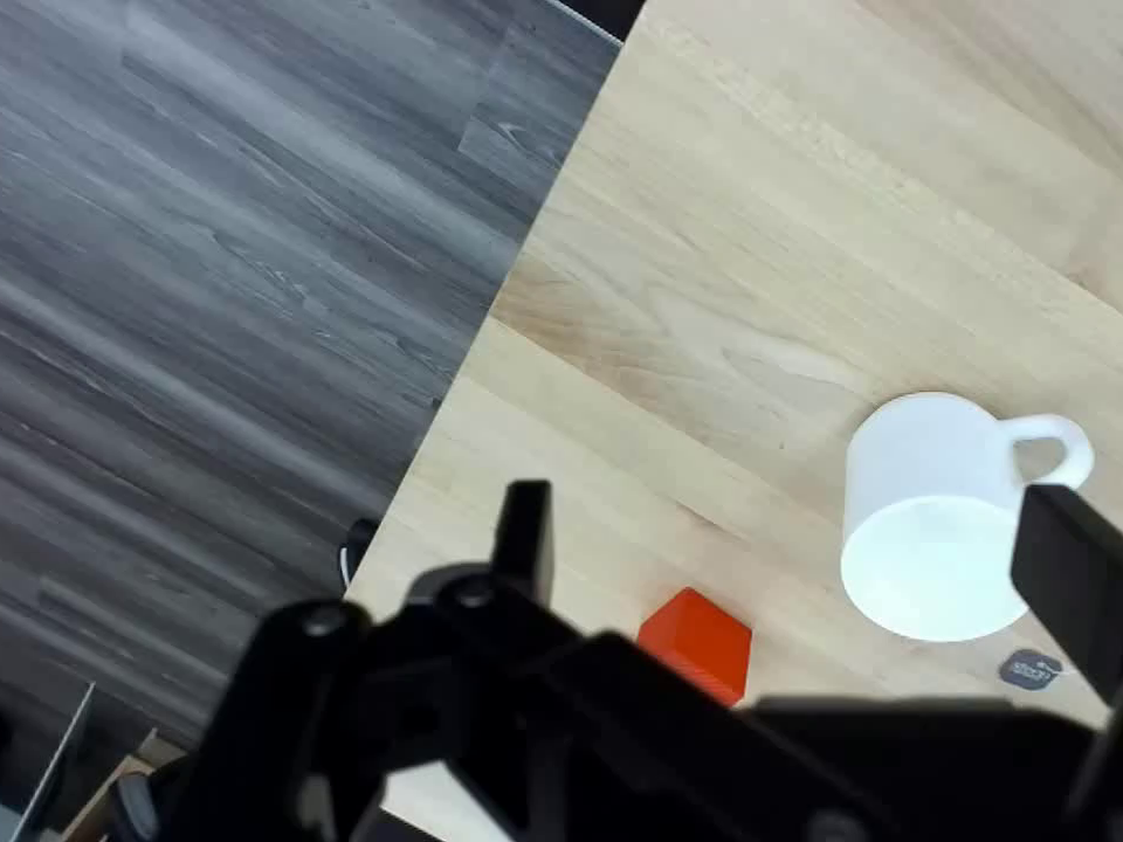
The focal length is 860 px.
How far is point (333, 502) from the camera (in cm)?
185.2
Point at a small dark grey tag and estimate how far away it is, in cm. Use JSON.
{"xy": [1027, 670], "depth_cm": 48.4}
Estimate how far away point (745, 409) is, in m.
0.436
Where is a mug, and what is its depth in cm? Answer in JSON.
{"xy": [934, 487], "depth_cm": 33.7}
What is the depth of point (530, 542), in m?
0.132
